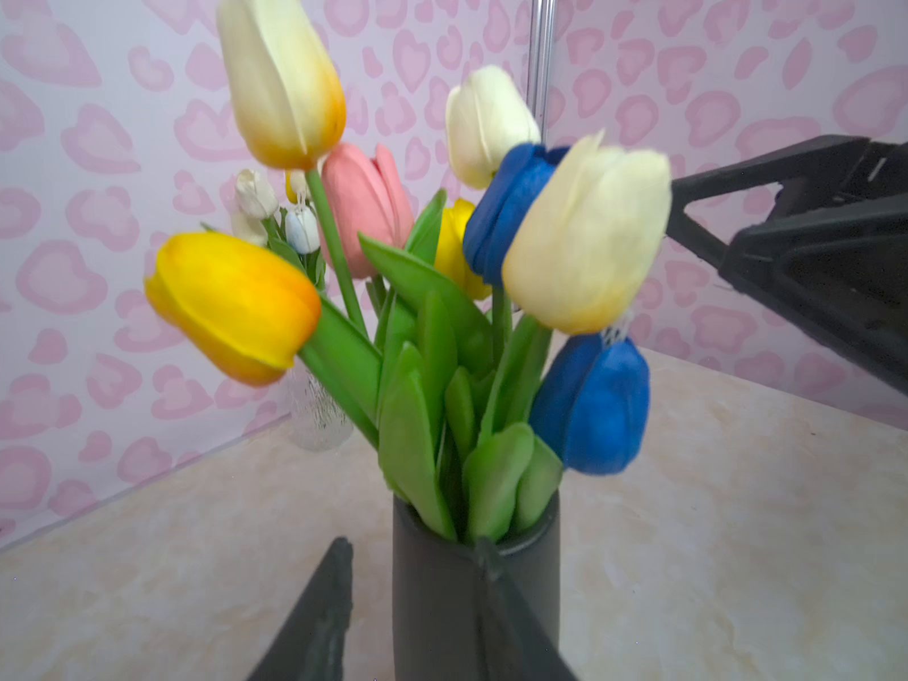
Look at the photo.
right of the claw: the black vase at (526, 559)? True or false?
Answer:
True
In the end effector frame, what up/down move lines me up with the yellow-orange tulip at (450, 232)? Give it in centimetres.
Answer:
Up 5.5 cm
Looking at the image, is the yellow tulip at (288, 100) situated on the gripper's left or right?
Answer:
Left
Which way should I jog the tool to line it up with the yellow-orange tulip at (450, 232), left or right?
Answer:
Right
In the wrist camera's image, what's the vertical gap between the yellow tulip at (288, 100) and the gripper's pointing direction? Give it in centimetres.
Answer:
Up 9.6 cm
Please tell me the depth of the yellow-orange tulip at (450, 232) as seen from the camera. Give it in centimetres.
Answer:
Approximately 15.4 cm
How far must the jaws travel forward to reach the level of the black vase at (526, 559)? Give it in centimetres.
Answer:
Approximately 3.0 cm
